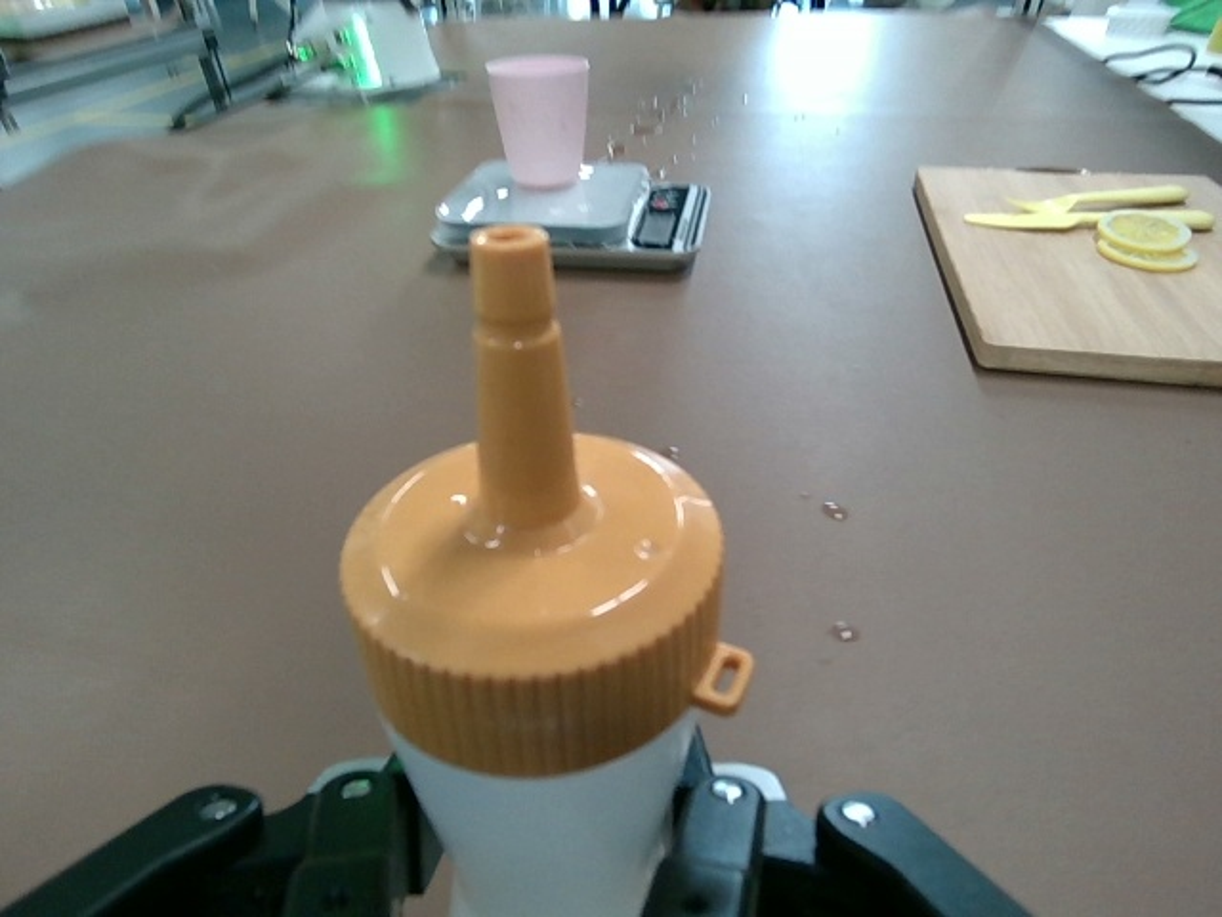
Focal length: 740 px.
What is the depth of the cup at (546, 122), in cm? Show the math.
Actual size: about 6.6 cm
Opposite edges: (497, 122), (585, 122)
Apparent size = 585 - 497 = 88 px
Distance from the camera = focal length * actual size / apparent size = 740 * 6.6 / 88 = 55.5 cm
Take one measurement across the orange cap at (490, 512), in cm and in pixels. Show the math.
Actual size: about 4.6 cm
Opposite edges: (343, 558), (664, 459)
Apparent size = sqrt((664 - 343)^2 + (558 - 459)^2) = 336 px
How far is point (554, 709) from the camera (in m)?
0.08
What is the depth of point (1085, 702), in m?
0.26
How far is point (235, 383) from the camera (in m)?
0.44
